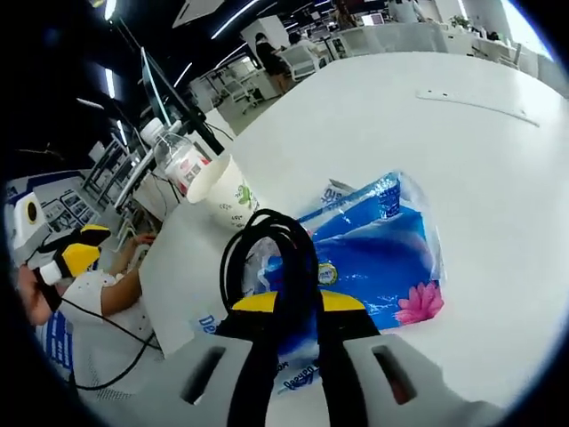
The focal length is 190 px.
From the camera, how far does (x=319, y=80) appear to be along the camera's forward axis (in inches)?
21.78

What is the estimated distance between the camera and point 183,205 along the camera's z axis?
392mm

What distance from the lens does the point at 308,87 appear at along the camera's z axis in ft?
1.772

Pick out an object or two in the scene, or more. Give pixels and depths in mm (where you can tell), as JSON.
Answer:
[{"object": "cup", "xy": [228, 192], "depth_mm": 184}, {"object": "black cable", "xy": [274, 236]}, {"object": "tissue pack", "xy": [372, 257], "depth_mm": 112}]

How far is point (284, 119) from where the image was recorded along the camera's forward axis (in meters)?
0.418

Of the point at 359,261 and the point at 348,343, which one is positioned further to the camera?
the point at 359,261

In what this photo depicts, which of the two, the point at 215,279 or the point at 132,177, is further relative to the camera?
the point at 132,177

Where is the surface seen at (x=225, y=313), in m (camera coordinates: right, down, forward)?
(-0.067, 0.105, 0.158)

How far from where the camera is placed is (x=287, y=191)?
0.245 m

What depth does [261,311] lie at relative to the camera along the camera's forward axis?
8.3cm

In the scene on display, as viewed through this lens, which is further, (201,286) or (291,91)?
(291,91)

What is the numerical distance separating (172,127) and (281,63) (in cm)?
319.1

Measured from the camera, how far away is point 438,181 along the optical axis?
5.83 inches

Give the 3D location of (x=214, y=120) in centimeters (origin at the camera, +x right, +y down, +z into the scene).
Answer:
(-81.0, -91.7, 168.7)

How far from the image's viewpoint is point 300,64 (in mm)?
2148

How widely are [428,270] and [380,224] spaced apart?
0.147ft

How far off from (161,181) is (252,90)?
3467 mm

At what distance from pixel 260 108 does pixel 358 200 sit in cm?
405.2
